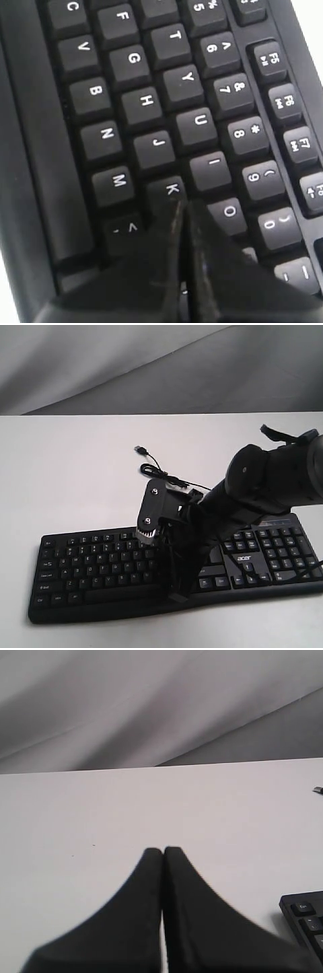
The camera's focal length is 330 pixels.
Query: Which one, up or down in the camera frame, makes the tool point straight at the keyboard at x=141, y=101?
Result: Up
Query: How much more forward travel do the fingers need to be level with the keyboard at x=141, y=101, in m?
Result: About 0.035 m
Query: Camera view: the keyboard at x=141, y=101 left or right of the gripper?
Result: Left
